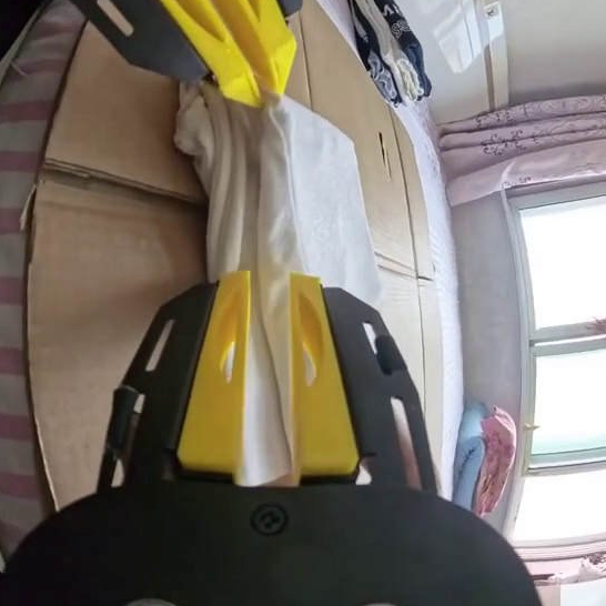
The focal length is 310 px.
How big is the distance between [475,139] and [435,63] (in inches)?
29.90

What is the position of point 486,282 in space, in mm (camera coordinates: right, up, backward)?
(1526, 147, -2366)

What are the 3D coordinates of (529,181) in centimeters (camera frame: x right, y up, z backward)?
(182.4, 90.7, -201.3)

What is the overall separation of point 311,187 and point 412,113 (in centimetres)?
146.7

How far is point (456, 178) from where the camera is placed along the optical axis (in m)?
2.28

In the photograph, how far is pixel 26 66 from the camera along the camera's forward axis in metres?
0.14

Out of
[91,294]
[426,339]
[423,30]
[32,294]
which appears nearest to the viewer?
[32,294]

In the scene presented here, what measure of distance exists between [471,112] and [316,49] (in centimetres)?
239.4

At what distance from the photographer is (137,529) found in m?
0.04

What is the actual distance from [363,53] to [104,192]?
1.05 metres

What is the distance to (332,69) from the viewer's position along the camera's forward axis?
0.51 meters

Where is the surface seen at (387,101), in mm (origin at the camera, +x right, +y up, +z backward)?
(348, 765, -1037)

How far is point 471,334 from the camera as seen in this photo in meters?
2.40

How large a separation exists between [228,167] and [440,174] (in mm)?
2235

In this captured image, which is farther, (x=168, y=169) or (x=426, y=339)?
(x=426, y=339)

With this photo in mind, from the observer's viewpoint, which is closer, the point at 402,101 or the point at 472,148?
the point at 402,101

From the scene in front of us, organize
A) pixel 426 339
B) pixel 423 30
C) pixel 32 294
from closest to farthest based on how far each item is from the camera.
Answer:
pixel 32 294, pixel 426 339, pixel 423 30

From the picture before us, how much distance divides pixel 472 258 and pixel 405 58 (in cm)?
196.7

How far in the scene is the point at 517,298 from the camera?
2266 millimetres

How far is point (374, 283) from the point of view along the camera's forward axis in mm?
467

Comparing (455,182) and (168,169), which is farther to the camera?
(455,182)

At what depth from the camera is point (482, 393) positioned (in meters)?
2.31

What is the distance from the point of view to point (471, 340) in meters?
2.40
